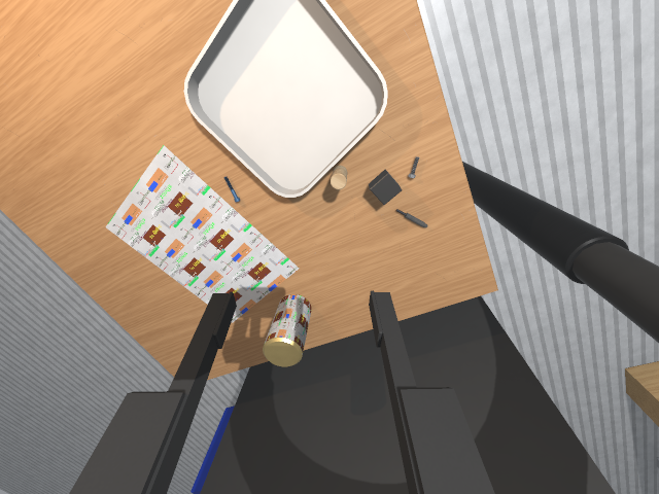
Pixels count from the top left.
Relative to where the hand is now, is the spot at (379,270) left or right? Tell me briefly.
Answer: Right, judging by the image.
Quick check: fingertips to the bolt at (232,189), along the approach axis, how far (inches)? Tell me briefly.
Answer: Roughly 13.0in ahead of the tips.
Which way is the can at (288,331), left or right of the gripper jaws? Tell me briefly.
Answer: My answer: left.
